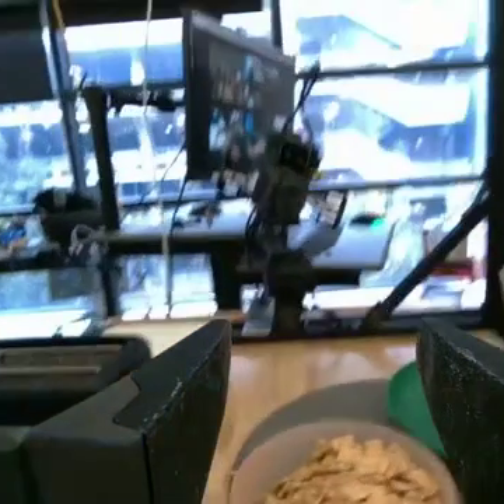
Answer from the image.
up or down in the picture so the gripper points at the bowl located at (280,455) Down
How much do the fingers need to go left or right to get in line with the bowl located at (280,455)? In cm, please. Left 1.0 centimeters
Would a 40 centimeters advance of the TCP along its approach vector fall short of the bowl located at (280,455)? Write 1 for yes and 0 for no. 0
